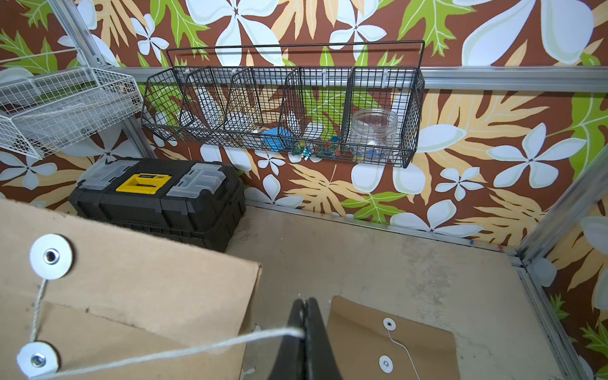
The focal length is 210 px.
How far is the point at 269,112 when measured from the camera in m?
0.552

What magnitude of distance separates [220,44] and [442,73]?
1.515 ft

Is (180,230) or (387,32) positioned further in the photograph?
(180,230)

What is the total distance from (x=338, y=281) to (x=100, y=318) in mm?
464

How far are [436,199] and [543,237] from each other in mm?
243

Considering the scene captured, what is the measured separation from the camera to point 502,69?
35.4cm

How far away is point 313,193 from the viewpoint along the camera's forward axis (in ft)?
2.227

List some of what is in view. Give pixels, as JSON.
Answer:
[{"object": "string", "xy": [197, 349]}, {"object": "clear jar", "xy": [373, 130]}]

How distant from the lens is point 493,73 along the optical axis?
1.167 feet

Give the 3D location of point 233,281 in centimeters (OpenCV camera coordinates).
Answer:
(-3.9, 4.9, 12.2)

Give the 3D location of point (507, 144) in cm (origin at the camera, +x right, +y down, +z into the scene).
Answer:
(42.4, -8.6, 44.0)

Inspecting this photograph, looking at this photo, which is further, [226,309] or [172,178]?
[172,178]

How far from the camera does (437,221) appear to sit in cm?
60.0

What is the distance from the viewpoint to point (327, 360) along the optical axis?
62 mm

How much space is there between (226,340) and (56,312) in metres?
0.102

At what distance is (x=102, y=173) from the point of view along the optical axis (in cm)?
59.7

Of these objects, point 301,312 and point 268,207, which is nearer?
point 301,312

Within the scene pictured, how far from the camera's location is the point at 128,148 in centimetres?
73.2
